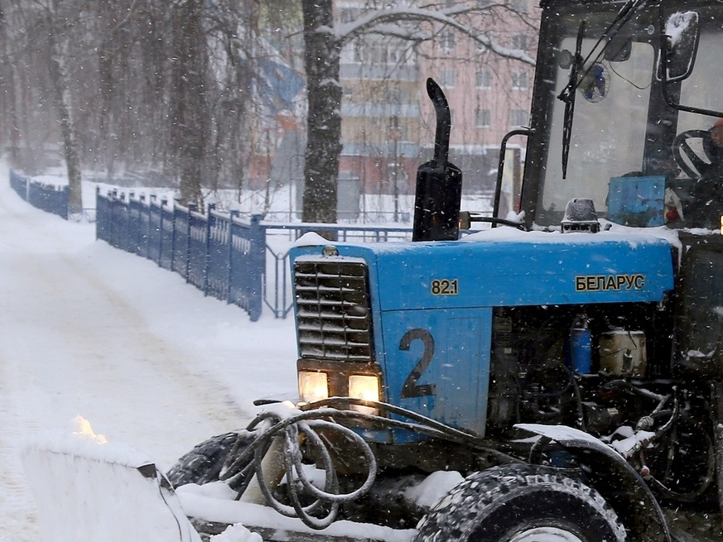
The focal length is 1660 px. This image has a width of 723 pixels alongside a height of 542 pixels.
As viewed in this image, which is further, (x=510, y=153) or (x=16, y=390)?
(x=16, y=390)

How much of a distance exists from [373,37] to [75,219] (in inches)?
1444

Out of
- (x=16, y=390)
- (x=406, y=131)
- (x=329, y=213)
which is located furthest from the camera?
(x=406, y=131)

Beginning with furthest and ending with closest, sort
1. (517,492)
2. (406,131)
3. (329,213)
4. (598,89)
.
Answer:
(406,131), (329,213), (598,89), (517,492)

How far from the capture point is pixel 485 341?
6094 mm

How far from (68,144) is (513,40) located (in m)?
39.1

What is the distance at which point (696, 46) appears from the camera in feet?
19.4

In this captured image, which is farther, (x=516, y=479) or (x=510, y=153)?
(x=510, y=153)

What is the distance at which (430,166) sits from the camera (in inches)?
248

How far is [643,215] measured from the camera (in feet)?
21.5

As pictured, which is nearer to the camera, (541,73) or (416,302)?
(416,302)

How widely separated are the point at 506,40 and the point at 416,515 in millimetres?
13697

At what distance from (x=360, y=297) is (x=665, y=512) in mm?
1554

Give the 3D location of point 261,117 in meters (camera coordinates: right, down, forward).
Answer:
(-1.36, -2.13, 23.38)

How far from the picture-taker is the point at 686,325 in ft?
20.7

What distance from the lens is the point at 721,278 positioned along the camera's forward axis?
6.22m

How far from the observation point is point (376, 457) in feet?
19.7

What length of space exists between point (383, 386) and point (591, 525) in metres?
0.92

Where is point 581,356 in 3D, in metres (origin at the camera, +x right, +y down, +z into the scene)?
(0.84, 0.33, 6.29)

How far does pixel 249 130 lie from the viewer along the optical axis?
22.9 m

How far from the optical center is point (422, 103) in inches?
1070

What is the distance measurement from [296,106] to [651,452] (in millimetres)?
18287

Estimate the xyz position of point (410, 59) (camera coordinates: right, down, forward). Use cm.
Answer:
(63, -269, 2122)
